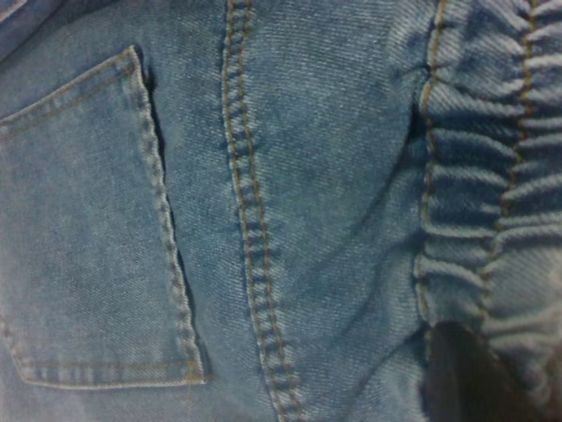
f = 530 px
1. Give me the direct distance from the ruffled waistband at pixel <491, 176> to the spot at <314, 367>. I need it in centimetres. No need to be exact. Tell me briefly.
Between the ruffled waistband at pixel <491, 176> and the spot at <314, 367>, the distance is 7 cm.
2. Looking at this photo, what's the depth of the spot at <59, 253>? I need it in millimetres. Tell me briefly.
The spot at <59, 253> lies at roughly 209 mm from the camera.
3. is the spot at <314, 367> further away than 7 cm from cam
yes
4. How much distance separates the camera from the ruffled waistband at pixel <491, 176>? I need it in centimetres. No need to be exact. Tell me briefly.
The camera sees the ruffled waistband at pixel <491, 176> at a depth of 12 cm.
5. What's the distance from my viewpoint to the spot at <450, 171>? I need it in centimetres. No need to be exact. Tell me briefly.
From the viewpoint of this photo, the spot at <450, 171> is 12 cm away.
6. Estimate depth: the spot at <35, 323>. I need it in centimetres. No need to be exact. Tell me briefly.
From the lens, the spot at <35, 323> is about 22 cm away.
